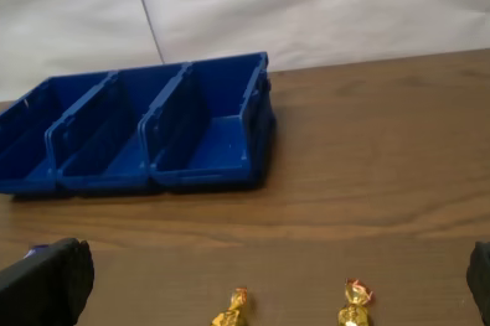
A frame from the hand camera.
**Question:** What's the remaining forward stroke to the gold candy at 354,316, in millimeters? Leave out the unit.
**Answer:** 91

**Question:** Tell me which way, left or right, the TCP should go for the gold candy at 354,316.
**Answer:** right

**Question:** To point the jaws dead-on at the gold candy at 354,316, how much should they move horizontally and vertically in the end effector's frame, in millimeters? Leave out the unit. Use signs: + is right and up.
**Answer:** 41, -154

